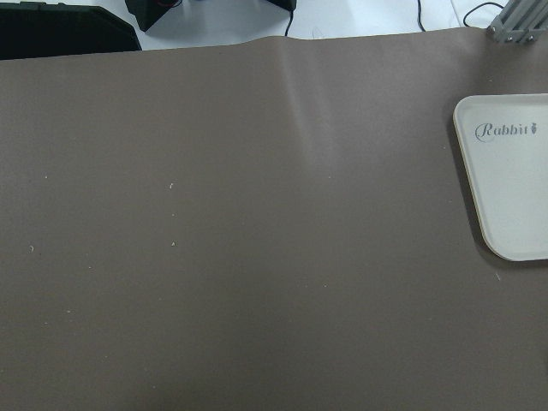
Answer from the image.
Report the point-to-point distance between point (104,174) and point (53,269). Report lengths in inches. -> 4.8
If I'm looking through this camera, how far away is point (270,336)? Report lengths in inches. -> 16.6
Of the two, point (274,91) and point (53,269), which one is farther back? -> point (274,91)
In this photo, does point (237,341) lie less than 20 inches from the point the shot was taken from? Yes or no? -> yes
